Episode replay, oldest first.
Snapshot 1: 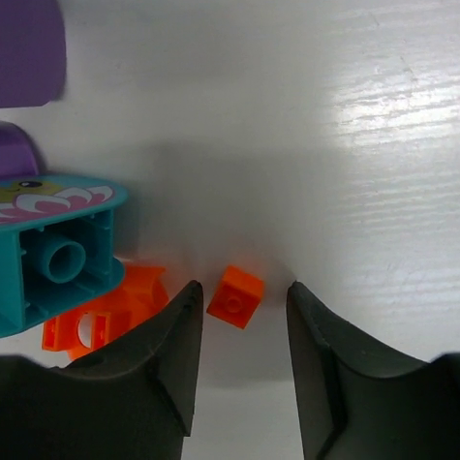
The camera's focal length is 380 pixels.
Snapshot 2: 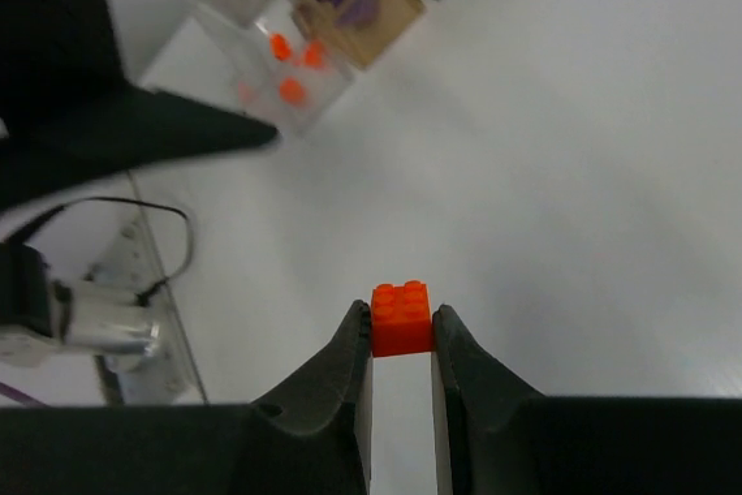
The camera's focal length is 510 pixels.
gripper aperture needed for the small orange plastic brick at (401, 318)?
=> 0.6 inches
